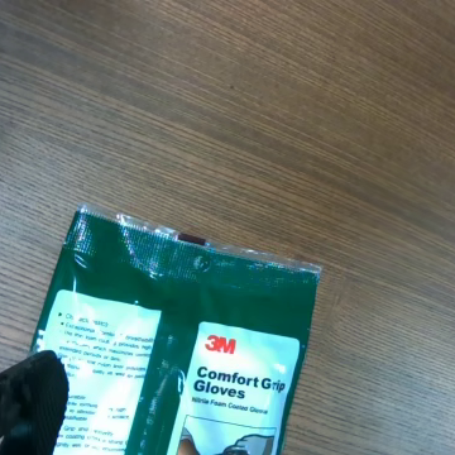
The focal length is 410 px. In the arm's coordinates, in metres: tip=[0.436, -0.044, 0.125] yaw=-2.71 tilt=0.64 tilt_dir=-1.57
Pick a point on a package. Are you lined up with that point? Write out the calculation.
Package: at (173, 324)
Spot straight below the gripper: (204, 319)
Offset right in the image: about -0.015 m
Offset up in the image: about -0.002 m
Image right, in the arm's axes = (cos(yaw), sin(yaw)) = (cos(-2.71), sin(-2.71)) = (-0.908, -0.418)
Image up, in the arm's axes = (-sin(yaw), cos(yaw)) = (0.418, -0.908)
Move = offset right * image right + offset up * image up = -0.015 * (-0.908, -0.418) + (-0.002) * (0.418, -0.908) = (0.013, 0.008) m
New position = tip + move = (0.436, -0.044) + (0.013, 0.008) = (0.449, -0.036) m
Length of the move = sqrt(0.013^2 + 0.008^2) = 0.015 m
Lined up (within 0.02 m)? 0.015 < 0.02, so yes
